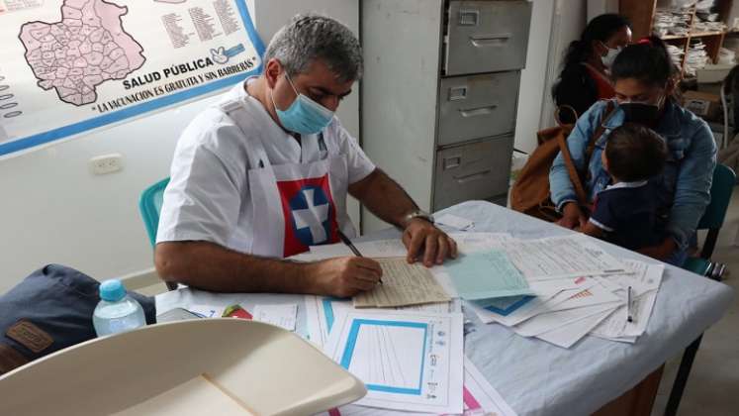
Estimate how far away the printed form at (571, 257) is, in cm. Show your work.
Opposite edges: (505, 244), (623, 270)
True span ≈ 29.2 cm
Span in pixels = √((623 − 505)² + (270 − 244)²) = 121 px
Focal length ≈ 500 px
Distance from the camera = focal length × true span ÷ span in pixels = 500 × 29.2 ÷ 121 = 120.7 cm
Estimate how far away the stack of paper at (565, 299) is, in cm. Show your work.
Opposite edges: (478, 317), (664, 266)
True span ≈ 38.4 cm
Span in pixels = √((664 − 478)² + (317 − 266)²) = 193 px
Distance from the camera = focal length × true span ÷ span in pixels = 500 × 38.4 ÷ 193 = 99.5 cm
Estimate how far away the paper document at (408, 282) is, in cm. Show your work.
Opposite edges: (352, 298), (451, 298)
True span ≈ 20.8 cm
Span in pixels = 451 − 352 = 99 px
Distance from the camera = focal length × true span ÷ span in pixels = 500 × 20.8 ÷ 99 = 105.1 cm
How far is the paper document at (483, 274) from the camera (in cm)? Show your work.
Opposite edges: (443, 265), (533, 294)
True span ≈ 20.9 cm
Span in pixels = √((533 − 443)² + (294 − 265)²) = 95 px
Distance from the camera = focal length × true span ÷ span in pixels = 500 × 20.9 ÷ 95 = 110.0 cm
